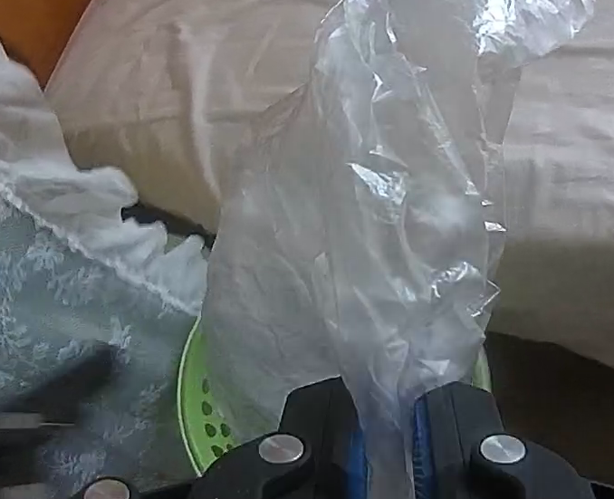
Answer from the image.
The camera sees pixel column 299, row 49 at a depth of 0.61 meters.
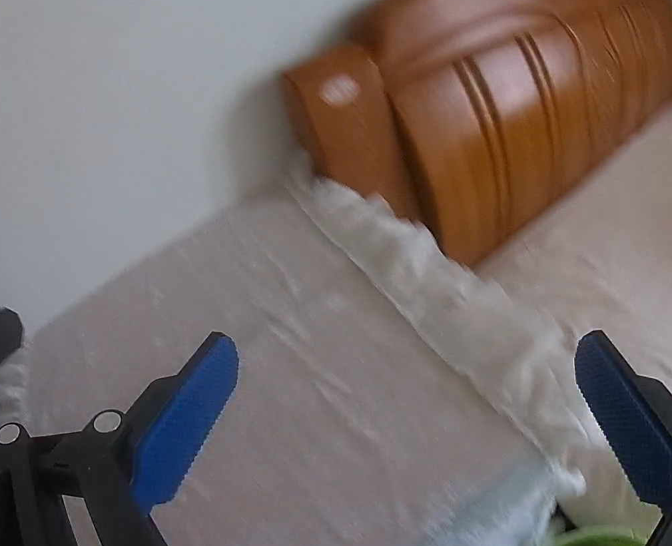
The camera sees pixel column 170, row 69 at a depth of 0.54 meters.
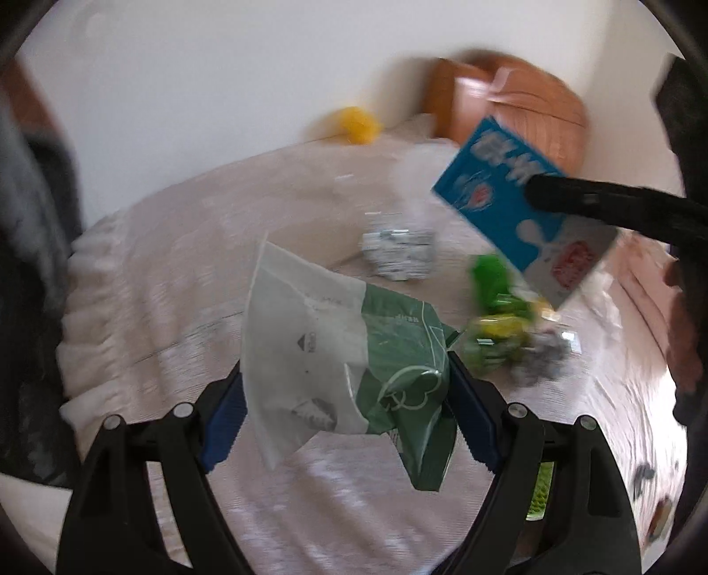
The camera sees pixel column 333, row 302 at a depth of 0.10 meters.
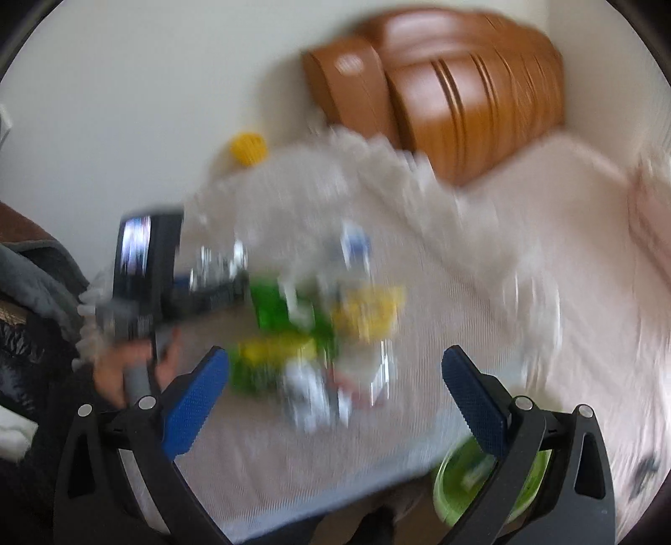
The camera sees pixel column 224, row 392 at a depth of 0.25 meters.
